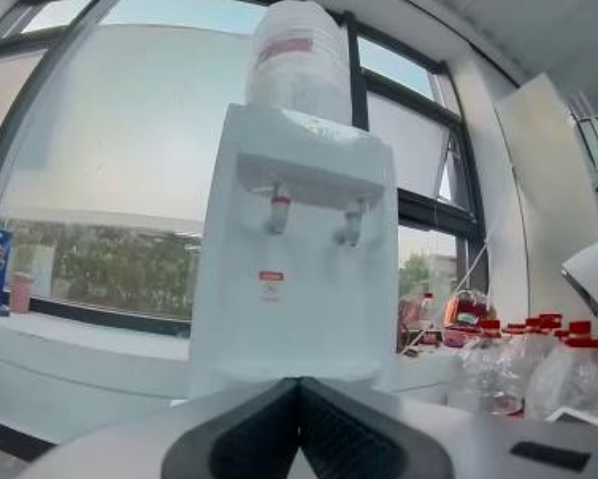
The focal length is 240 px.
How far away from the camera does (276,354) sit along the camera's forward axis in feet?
0.997

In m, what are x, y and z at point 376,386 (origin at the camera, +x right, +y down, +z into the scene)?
(0.118, 0.218, 0.310)

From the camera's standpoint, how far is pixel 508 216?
113.5 centimetres

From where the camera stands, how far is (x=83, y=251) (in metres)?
0.733

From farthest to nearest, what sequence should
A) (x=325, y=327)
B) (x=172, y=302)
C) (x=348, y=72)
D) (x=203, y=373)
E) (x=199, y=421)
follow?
(x=172, y=302)
(x=348, y=72)
(x=325, y=327)
(x=203, y=373)
(x=199, y=421)

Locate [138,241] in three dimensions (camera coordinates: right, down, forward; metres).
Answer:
(-0.602, -0.001, 0.805)

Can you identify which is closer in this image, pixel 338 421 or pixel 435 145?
pixel 338 421

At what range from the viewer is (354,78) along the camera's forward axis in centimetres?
122.2

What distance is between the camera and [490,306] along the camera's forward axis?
2.949ft

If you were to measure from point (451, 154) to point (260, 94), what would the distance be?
1605 millimetres

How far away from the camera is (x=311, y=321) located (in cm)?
33.1

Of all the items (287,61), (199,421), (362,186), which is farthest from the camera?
(287,61)

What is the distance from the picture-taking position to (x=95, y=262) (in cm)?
74.3

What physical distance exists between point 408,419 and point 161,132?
1.170 m

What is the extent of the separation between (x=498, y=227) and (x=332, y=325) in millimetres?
1431

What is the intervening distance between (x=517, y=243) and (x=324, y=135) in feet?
4.487

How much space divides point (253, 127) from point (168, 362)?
1.607ft

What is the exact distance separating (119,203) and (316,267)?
2.845 feet

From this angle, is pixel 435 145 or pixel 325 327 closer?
pixel 325 327

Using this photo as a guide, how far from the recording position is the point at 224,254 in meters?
0.303

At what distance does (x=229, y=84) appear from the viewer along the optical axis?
105.4cm

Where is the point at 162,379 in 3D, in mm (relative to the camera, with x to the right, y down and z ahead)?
(-299, 300, 425)

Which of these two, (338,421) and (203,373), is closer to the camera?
(338,421)
